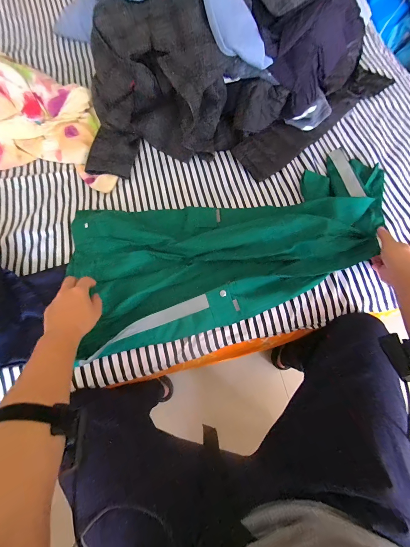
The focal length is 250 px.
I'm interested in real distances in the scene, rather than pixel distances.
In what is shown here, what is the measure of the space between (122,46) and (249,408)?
1183 millimetres

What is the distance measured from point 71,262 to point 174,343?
0.32m

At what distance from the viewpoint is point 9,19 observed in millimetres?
893

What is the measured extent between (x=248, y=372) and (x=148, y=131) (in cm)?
90.9

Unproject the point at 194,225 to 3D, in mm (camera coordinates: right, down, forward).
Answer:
(-25, -122, 627)

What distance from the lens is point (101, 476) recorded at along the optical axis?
405mm

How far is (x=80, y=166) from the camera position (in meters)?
0.71

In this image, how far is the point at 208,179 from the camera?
69.7 cm

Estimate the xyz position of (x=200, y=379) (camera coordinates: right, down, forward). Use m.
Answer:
(-0.016, 0.408, 0.970)

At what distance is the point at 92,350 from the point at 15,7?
4.365ft

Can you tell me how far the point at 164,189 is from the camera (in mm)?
688

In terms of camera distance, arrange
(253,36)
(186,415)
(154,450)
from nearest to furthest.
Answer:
(154,450) → (253,36) → (186,415)

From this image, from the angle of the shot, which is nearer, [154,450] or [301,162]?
[154,450]

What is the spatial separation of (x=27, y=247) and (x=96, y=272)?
0.719 feet

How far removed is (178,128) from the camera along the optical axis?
0.67m

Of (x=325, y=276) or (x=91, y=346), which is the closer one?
(x=91, y=346)

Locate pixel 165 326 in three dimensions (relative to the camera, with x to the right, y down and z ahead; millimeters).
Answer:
(-83, 110, 525)

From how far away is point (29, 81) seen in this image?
2.318ft

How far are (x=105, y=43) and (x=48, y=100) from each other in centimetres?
25.9

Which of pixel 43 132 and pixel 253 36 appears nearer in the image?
pixel 253 36

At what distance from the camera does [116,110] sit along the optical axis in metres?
0.69

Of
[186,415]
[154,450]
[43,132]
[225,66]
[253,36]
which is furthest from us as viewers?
[186,415]

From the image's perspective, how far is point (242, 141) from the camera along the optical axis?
70.3 cm
